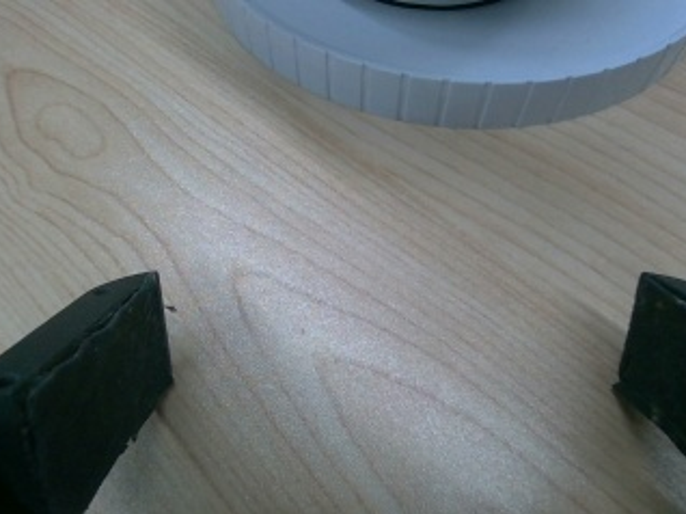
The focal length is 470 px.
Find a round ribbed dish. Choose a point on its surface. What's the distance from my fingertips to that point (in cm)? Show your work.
Where the fingertips would meet: pixel (390, 286), depth ≈ 11.2 cm
Round ribbed dish: pixel (510, 63), depth ≈ 11.7 cm
Ahead = object depth - fingertip depth = 11.7 - 11.2 = 0.5 cm
Right of the fingertips ≈ 3.0 cm
Down from the fingertips ≈ -5.5 cm
Straight-line distance = sqrt(ahead^2 + right^2 + down^2) = sqrt(0.5^2 + 3.0^2 + (-5.5)^2) = 6.3 cm
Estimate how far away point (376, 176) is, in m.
0.12
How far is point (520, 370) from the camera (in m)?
0.10
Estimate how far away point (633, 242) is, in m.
0.11
